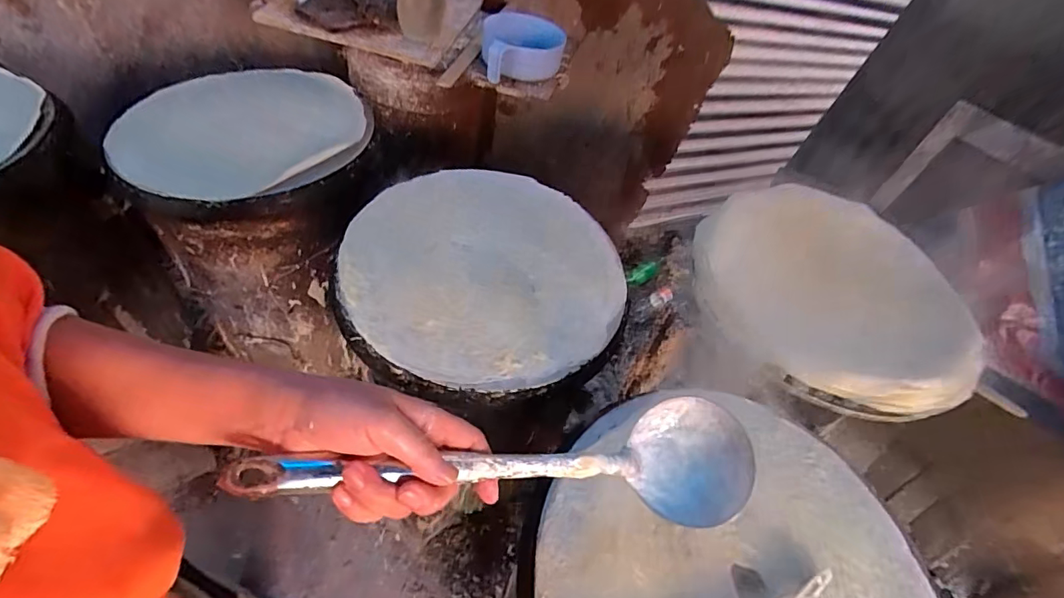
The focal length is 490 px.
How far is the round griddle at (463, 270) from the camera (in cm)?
65.6
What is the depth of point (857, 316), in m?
0.621
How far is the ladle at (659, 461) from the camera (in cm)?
33.6
